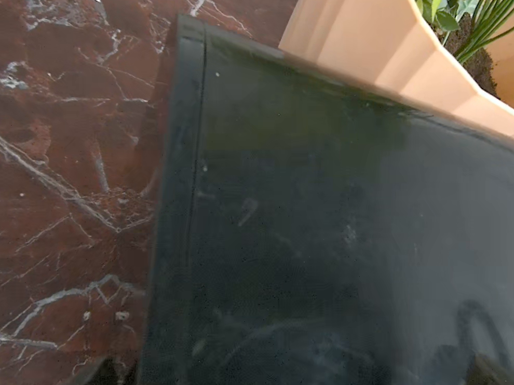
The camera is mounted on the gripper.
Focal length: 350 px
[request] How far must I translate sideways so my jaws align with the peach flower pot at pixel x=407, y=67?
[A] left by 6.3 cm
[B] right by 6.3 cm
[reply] [B] right by 6.3 cm
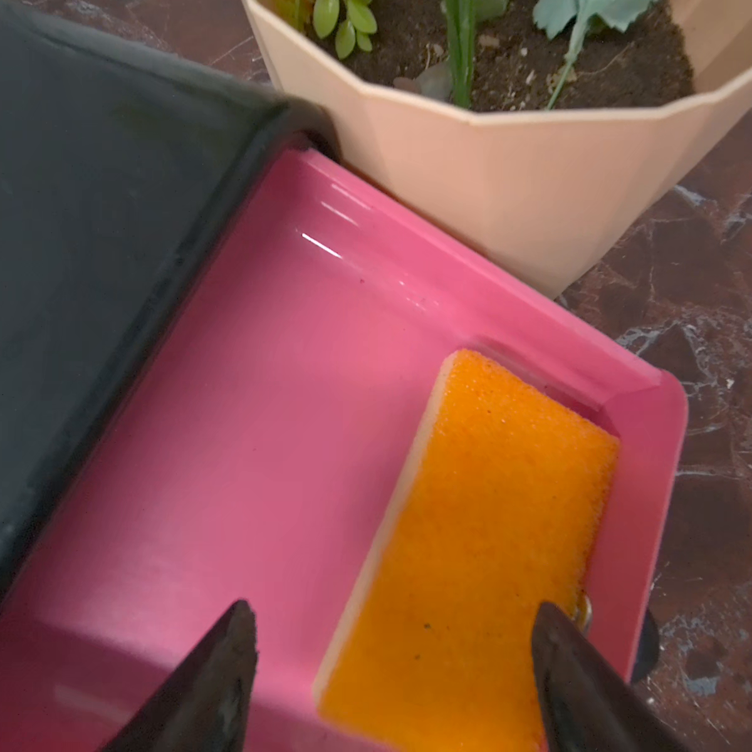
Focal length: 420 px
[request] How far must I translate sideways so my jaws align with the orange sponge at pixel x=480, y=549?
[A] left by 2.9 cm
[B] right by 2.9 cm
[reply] [B] right by 2.9 cm
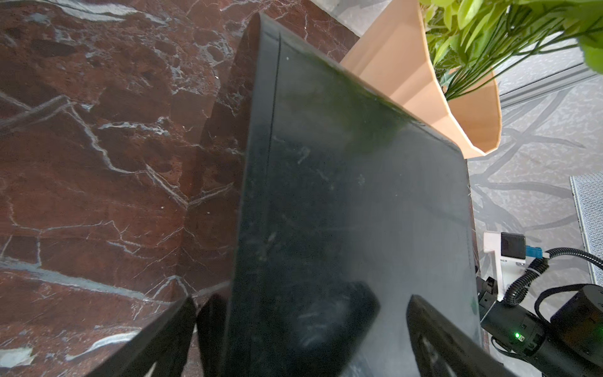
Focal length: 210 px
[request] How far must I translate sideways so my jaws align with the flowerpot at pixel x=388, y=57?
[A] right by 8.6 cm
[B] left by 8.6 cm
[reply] [A] right by 8.6 cm
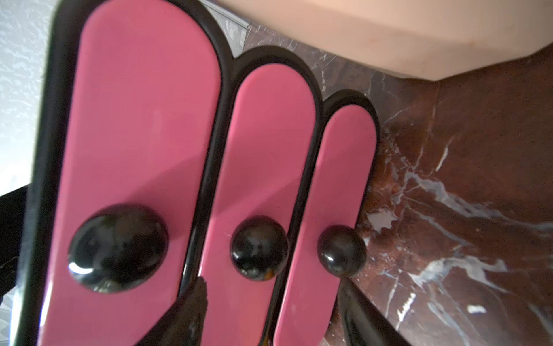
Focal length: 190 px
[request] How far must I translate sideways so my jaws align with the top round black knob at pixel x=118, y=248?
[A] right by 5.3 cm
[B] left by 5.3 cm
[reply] [B] left by 5.3 cm
